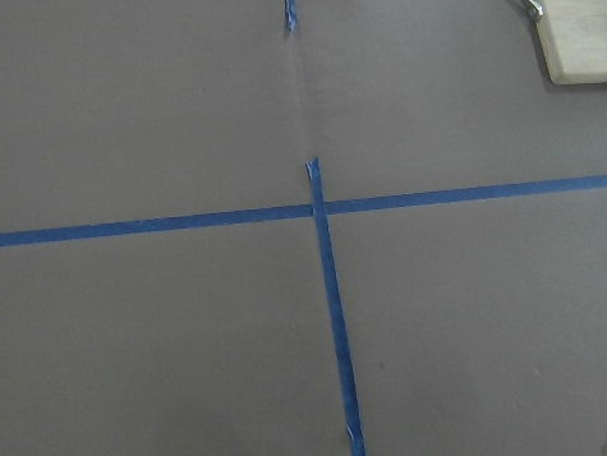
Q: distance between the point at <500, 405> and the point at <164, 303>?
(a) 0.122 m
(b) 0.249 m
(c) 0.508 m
(b)
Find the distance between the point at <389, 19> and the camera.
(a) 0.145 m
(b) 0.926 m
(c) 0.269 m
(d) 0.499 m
(d)
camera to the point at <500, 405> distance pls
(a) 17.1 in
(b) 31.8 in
(a)
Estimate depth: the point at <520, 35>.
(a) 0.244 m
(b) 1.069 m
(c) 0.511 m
(c)
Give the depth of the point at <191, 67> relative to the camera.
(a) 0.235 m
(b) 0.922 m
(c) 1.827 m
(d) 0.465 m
(d)
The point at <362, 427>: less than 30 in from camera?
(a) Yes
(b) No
(a)
